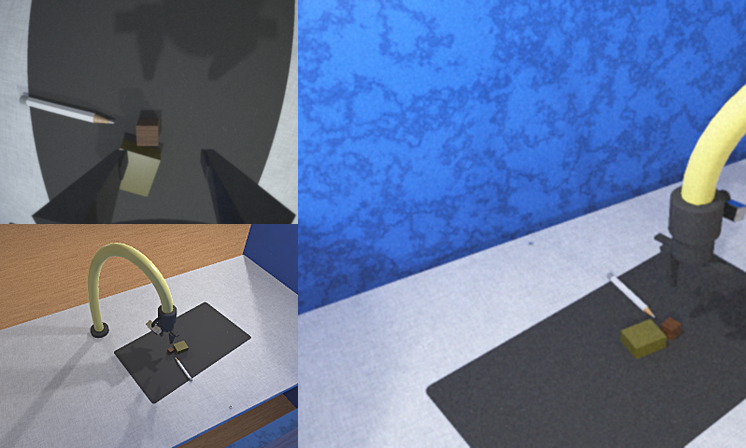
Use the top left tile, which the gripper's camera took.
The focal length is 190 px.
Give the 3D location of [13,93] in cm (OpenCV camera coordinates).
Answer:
(-18.4, -2.6, 21.5)

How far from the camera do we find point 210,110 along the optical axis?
19.9 centimetres

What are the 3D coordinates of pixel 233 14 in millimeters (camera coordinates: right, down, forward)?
(85, -103, 168)

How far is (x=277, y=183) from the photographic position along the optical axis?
8.68 inches

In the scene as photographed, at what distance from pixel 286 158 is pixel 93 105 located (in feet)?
0.850

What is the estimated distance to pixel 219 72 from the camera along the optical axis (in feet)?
0.614

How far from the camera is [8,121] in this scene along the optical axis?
0.750ft

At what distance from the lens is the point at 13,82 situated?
211 millimetres

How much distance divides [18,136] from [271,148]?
348 millimetres

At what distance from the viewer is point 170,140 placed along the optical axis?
0.699ft

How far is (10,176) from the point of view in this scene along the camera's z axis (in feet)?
0.853

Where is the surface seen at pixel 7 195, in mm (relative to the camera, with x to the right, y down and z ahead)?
(-280, 158, 278)

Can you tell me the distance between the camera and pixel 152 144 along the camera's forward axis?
7.57 inches

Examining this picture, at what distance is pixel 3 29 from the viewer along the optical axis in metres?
0.191
